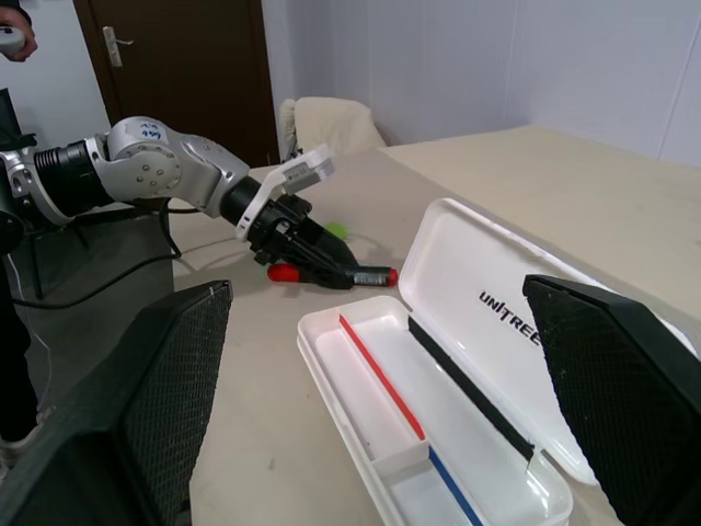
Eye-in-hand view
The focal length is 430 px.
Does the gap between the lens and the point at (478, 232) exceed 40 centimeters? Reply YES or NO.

NO.

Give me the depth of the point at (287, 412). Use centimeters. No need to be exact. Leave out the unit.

27

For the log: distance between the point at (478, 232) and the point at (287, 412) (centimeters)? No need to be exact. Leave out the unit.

17

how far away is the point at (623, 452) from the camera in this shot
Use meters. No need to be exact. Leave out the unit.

0.07

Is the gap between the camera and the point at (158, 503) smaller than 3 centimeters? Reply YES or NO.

NO.

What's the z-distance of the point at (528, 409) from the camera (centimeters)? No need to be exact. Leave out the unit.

24

